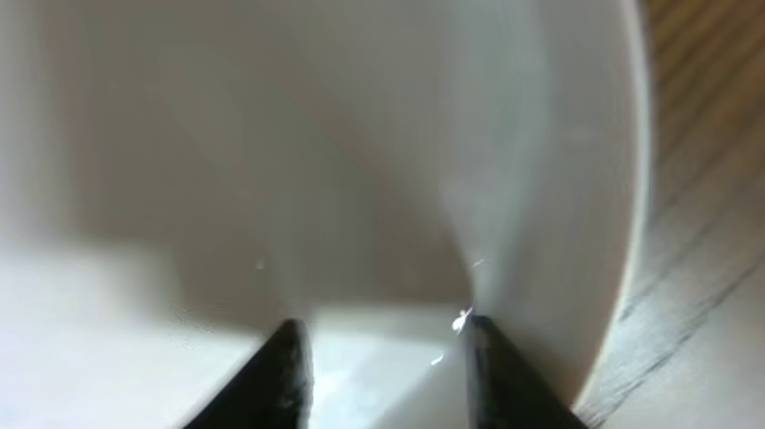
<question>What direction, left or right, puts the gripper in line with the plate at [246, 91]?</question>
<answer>It's left for the plate at [246, 91].</answer>
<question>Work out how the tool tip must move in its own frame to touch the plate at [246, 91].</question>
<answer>Move the gripper 2.4cm to the left, 4.3cm up and 2.3cm forward.</answer>
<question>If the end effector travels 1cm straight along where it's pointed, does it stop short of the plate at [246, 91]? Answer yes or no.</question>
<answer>Yes</answer>
